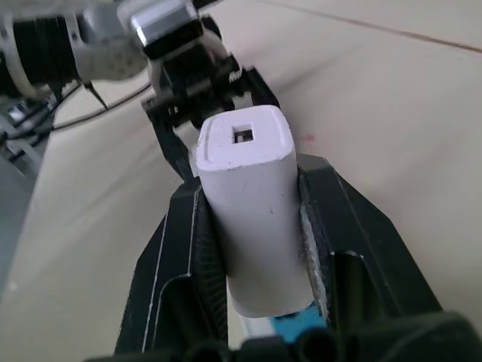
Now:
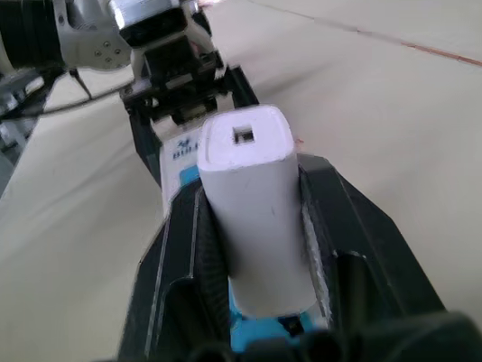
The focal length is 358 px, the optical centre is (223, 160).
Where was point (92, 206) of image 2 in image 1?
[121, 212]
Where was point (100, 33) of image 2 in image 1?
[113, 46]
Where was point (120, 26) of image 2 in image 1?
[144, 43]
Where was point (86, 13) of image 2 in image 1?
[97, 27]
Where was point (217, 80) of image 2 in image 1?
[233, 82]
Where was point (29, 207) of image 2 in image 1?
[59, 217]
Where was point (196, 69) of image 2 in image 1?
[214, 75]
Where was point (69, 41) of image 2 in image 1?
[84, 56]
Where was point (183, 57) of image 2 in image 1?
[200, 64]
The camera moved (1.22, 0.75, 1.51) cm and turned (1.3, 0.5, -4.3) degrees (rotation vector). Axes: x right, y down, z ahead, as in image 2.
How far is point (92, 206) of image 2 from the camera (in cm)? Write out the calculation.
Same point in image 1: (121, 212)
Lens distortion: small
Corrected for the turn = (121, 212) rotated by (-1.3, -0.5, 4.3) degrees = (113, 212)
Parallax in x = 113 - 92 = 21 px
Pixels from centre = 113 - 223 = -110 px
Depth = (focal length * move right - pixels from centre * move ahead) / parallax = (358 * 1.22 - (-110) * 1.51) / 21 = (436.76 - (-166.1)) / 21 = 602.86 / 21 = 28.7 cm
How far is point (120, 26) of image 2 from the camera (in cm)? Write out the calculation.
Same point in image 1: (144, 43)
Lens distortion: small
Corrected for the turn = (144, 43) rotated by (-1.3, -0.5, 4.3) degrees = (150, 46)
Parallax in x = 150 - 120 = 30 px
Pixels from centre = 150 - 223 = -73 px
Depth = (focal length * move right - pixels from centre * move ahead) / parallax = (358 * 1.22 - (-73) * 1.51) / 30 = (436.76 - (-110.23)) / 30 = 546.99 / 30 = 18.2 cm
